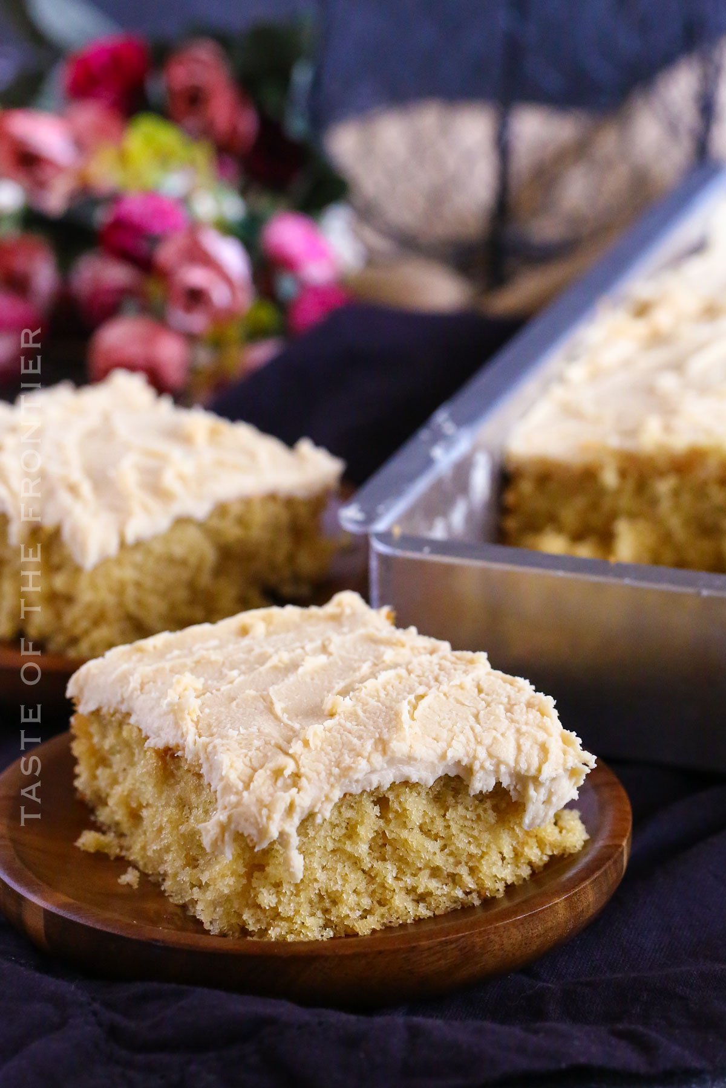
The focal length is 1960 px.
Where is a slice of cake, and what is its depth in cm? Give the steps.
Position in the image: (321, 770)
Endpoints: (73, 744), (574, 796)
Apparent size = sqrt((574 - 73)**2 + (796 - 744)**2) = 504 px
Real size ~ 9.1 cm
Distance from the camera = focal length * real size / apparent size = 1960 * 9.1 / 504 = 35.4 cm
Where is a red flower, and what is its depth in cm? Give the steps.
Position in the image: (209, 98)
Endpoints: (178, 50), (244, 152)
Apparent size = sqrt((244 - 178)**2 + (152 - 50)**2) = 121 px
Real size ~ 4.4 cm
Distance from the camera = focal length * real size / apparent size = 1960 * 4.4 / 121 = 71.3 cm
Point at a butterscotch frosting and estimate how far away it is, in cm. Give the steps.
Position in the image: (329, 714)
Endpoints: (68, 692), (590, 757)
Apparent size = sqrt((590 - 68)**2 + (757 - 692)**2) = 526 px
Real size ~ 9.6 cm
Distance from the camera = focal length * real size / apparent size = 1960 * 9.6 / 526 = 35.8 cm
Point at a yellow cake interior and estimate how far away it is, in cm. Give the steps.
Position in the image: (337, 851)
Endpoints: (81, 794), (581, 847)
Apparent size = sqrt((581 - 81)**2 + (847 - 794)**2) = 503 px
Real size ~ 9.0 cm
Distance from the camera = focal length * real size / apparent size = 1960 * 9.0 / 503 = 35.1 cm
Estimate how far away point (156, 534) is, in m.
0.448
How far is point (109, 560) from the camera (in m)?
0.442
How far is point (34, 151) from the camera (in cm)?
66.6
